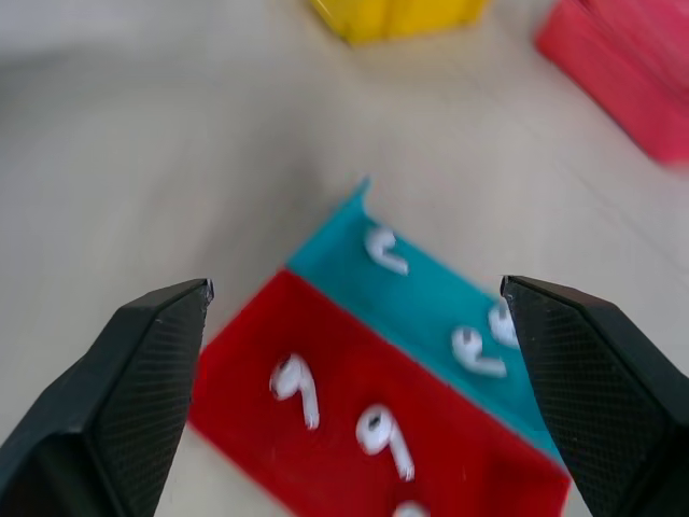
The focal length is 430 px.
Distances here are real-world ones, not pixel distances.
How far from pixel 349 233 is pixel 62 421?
0.667 feet

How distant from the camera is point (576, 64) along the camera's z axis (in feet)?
1.31

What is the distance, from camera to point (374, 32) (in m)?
0.35

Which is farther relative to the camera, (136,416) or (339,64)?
(339,64)

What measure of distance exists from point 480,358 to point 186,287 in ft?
0.56

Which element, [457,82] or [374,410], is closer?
[374,410]

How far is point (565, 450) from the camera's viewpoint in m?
0.08

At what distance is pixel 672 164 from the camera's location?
14.18 inches

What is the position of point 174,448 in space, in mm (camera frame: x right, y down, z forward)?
(-30, 35, 78)

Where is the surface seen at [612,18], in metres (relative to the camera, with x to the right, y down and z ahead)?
(0.240, -0.212, 0.370)

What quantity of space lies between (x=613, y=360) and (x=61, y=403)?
0.08m

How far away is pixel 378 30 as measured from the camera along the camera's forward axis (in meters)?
0.35

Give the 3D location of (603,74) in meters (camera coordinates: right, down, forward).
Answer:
(0.240, -0.168, 0.382)

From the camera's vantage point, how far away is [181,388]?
0.267 ft

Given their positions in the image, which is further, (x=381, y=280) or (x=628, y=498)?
(x=381, y=280)

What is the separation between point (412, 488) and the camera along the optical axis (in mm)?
188

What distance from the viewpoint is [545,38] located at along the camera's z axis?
16.42 inches

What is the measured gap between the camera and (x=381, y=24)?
1.144ft

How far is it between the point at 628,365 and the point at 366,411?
6.00 inches

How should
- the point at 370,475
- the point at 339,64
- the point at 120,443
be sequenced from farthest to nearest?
the point at 339,64 → the point at 370,475 → the point at 120,443

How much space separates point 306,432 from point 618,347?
155mm

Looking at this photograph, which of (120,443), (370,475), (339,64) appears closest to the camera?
(120,443)
